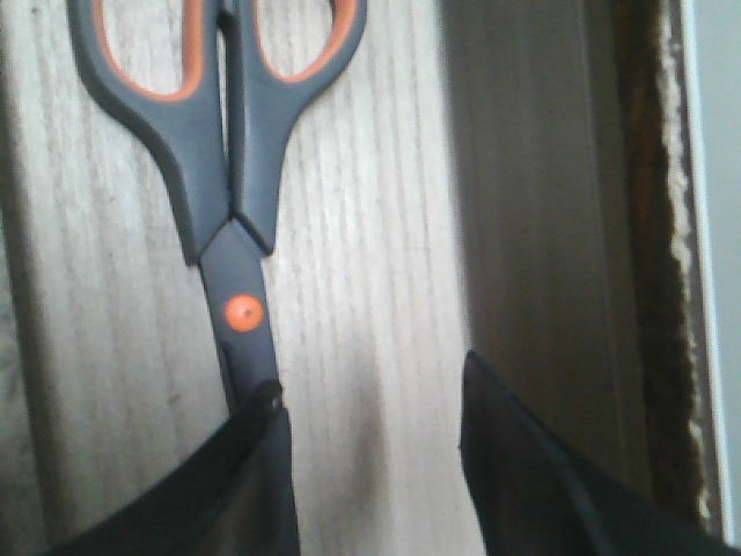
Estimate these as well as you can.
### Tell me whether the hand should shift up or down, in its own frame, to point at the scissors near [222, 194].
up

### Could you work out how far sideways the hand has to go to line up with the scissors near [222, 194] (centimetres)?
left by 3.9

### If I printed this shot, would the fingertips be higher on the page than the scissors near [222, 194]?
no

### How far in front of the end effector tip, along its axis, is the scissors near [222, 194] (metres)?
0.040

